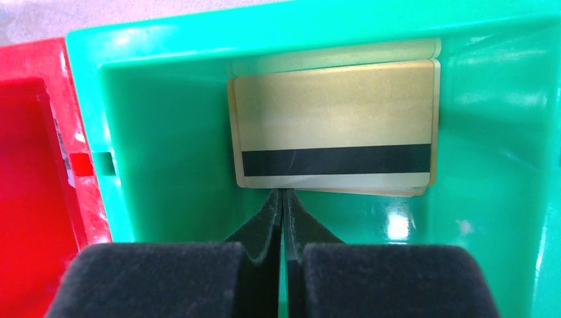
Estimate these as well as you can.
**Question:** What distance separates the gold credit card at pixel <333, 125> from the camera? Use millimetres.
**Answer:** 122 millimetres

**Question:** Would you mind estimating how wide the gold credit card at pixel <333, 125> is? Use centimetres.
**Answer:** 5.2 centimetres

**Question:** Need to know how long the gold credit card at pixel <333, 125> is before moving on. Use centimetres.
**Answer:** 8.6 centimetres

